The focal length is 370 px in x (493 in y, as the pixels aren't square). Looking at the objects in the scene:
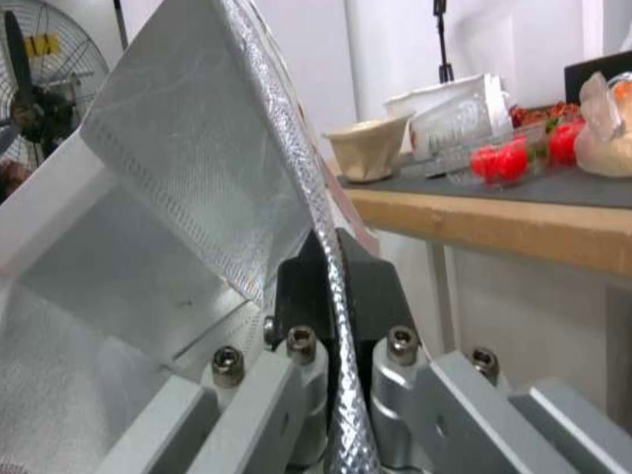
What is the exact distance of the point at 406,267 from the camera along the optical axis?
1493 millimetres

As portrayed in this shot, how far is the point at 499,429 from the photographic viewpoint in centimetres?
6.8

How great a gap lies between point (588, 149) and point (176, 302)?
0.34 metres

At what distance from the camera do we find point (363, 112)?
60.24 inches

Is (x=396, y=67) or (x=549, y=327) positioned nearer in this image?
(x=549, y=327)

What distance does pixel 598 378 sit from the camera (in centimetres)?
92.9

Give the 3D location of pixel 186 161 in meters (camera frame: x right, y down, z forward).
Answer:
(-0.072, -0.032, 0.204)

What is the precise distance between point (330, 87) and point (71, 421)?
1406 mm

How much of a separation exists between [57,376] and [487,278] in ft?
3.79

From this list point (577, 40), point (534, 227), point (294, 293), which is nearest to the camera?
point (294, 293)

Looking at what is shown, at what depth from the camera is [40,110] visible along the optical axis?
123.8 centimetres

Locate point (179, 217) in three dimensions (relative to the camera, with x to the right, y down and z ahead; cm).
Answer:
(-8.1, -0.9, 21.7)

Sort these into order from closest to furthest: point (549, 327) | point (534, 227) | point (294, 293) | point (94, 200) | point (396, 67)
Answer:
point (294, 293) < point (94, 200) < point (534, 227) < point (549, 327) < point (396, 67)

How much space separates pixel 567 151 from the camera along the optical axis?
1.234ft

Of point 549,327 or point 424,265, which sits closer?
point 549,327

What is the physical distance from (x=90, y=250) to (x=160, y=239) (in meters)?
0.04

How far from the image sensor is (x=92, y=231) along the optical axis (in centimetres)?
22.2

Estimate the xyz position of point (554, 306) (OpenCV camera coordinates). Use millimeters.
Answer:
(614, 134, 982)

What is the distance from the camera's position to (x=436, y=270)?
3.951ft

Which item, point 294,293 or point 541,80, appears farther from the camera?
point 541,80

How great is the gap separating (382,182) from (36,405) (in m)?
0.44

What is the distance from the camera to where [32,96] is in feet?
3.96

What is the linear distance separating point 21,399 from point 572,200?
0.38 meters
